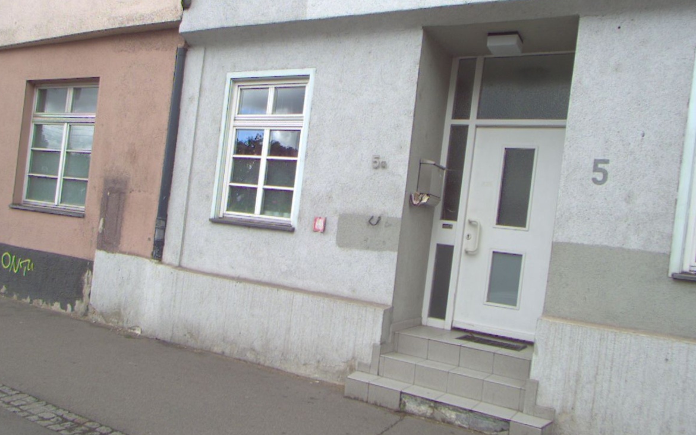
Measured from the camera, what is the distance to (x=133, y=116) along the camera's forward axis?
734 cm

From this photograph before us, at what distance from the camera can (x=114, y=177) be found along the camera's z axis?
7447mm

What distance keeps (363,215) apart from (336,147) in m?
0.76

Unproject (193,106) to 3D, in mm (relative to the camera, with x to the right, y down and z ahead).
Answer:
(-1877, -1295, 7037)

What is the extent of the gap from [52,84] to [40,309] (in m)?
3.16

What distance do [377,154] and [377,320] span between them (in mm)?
1578

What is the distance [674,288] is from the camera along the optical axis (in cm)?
465

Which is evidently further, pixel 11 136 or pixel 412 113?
pixel 11 136

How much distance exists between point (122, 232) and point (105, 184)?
2.29 feet

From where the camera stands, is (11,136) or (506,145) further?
(11,136)

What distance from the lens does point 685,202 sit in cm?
469

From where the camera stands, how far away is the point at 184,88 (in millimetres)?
7121

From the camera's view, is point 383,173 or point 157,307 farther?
point 157,307

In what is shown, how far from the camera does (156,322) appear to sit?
6.85 meters

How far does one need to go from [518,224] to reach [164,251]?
436 cm

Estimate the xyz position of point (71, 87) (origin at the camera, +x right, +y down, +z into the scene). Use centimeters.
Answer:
(-396, -179, 819)

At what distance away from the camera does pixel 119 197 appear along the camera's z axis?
7.35 meters

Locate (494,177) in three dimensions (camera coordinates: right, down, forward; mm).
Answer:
(1517, -392, 6308)

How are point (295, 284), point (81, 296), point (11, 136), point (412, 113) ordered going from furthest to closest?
point (11, 136) → point (81, 296) → point (295, 284) → point (412, 113)

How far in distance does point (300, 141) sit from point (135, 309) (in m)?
2.85

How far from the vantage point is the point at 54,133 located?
8352 millimetres

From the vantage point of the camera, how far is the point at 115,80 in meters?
7.59

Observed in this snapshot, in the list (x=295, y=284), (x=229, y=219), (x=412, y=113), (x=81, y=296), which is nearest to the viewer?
(x=412, y=113)
